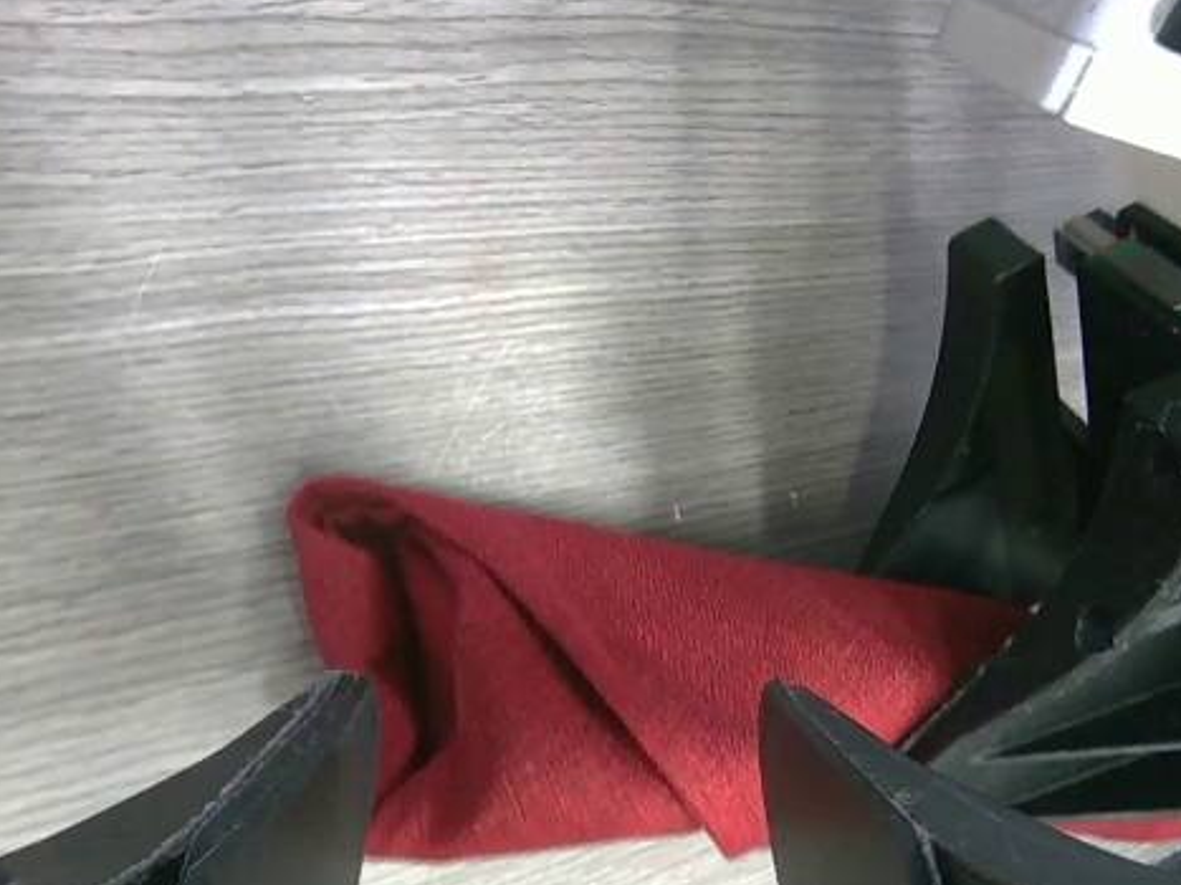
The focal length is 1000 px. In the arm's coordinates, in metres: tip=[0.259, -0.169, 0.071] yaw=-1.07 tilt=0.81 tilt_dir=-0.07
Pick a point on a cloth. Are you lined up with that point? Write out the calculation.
Cloth: at (572, 673)
Where the gripper would land if lowered straight down: (445, 632)
Error right in the picture: about 0.022 m
Error up in the picture: about -0.009 m
Picture right, in the arm's axes = (cos(yaw), sin(yaw)) = (cos(-1.07), sin(-1.07)) = (0.480, -0.877)
Picture up, in the arm's axes = (-sin(yaw), cos(yaw)) = (0.877, 0.480)
Move = error right * picture right + error up * picture up = 0.022 * (0.480, -0.877) + (-0.009) * (0.877, 0.480) = (0.003, -0.024) m
New position = tip + move = (0.259, -0.169) + (0.003, -0.024) = (0.262, -0.193) m
Length of the move = sqrt(0.003^2 + (-0.024)^2) = 0.024 m
Lined up (within 0.02 m)? 0.024 >= 0.02, so no
